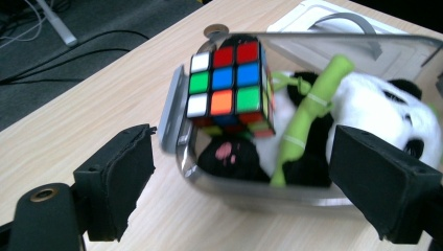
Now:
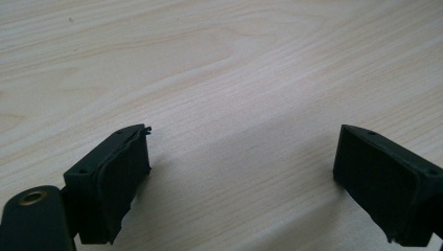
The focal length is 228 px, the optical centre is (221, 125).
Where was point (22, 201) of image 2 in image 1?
on the gripper
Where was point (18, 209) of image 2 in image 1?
on the gripper
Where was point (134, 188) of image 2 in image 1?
on the gripper
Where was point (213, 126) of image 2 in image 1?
out of view
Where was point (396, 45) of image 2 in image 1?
out of view
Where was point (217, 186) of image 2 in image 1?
out of view
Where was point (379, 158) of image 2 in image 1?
on the gripper
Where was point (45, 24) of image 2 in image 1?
out of view
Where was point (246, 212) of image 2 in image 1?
out of view
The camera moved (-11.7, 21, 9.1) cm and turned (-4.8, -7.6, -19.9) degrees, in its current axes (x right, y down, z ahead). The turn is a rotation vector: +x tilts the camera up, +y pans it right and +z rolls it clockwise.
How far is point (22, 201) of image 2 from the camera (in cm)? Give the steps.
In image 1: it moves with the camera, so can't triangulate
Estimated depth ≈ 5.8 cm
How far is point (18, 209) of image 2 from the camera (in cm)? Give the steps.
In image 1: it moves with the camera, so can't triangulate
Estimated depth ≈ 5.5 cm
